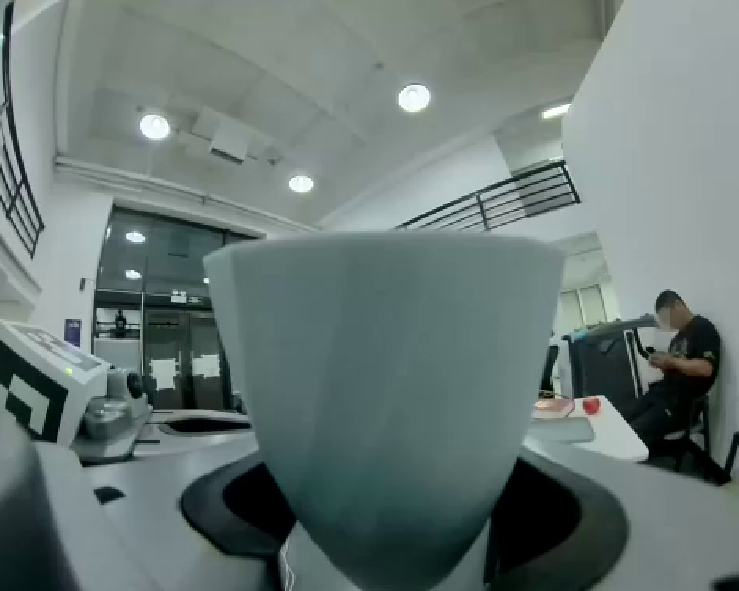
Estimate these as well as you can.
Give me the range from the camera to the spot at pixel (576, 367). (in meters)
~2.011 meters

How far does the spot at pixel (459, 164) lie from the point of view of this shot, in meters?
~4.303 meters

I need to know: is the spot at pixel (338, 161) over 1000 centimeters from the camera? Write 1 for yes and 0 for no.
0

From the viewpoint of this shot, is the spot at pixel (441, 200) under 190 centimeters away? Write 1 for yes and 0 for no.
0

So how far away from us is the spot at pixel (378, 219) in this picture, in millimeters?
~5477 millimeters

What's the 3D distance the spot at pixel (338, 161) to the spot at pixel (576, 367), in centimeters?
~664.0 centimeters

